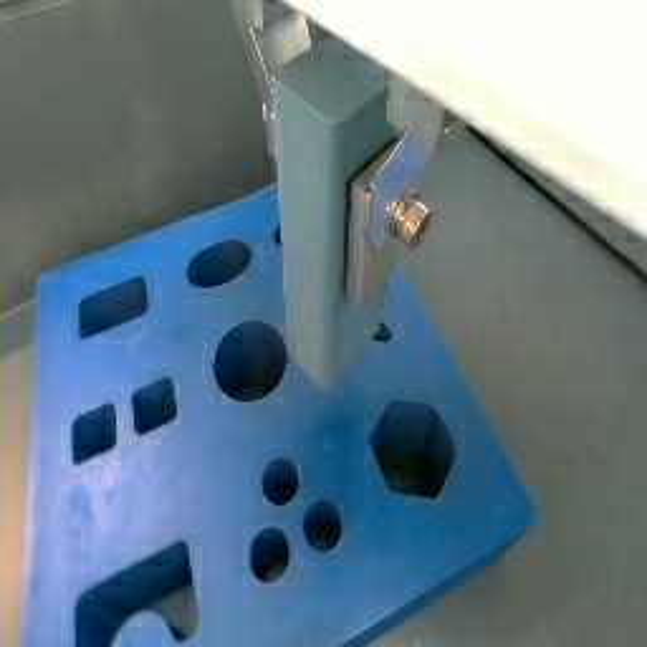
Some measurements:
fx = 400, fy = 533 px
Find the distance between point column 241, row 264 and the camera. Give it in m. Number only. 0.286
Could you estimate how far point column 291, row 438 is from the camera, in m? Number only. 0.205
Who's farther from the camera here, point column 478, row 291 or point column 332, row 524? point column 478, row 291
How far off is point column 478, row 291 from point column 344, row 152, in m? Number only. 0.239
